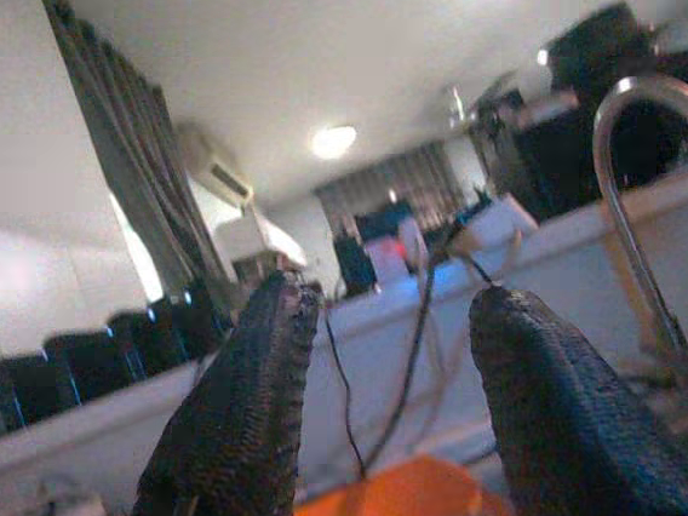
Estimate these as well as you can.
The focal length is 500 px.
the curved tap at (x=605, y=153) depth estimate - 511 millimeters
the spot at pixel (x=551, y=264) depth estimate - 570 millimeters
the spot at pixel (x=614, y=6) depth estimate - 749 millimeters
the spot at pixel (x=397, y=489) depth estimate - 463 millimeters
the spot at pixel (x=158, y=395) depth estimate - 594 millimeters
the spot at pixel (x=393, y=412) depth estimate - 574 millimeters
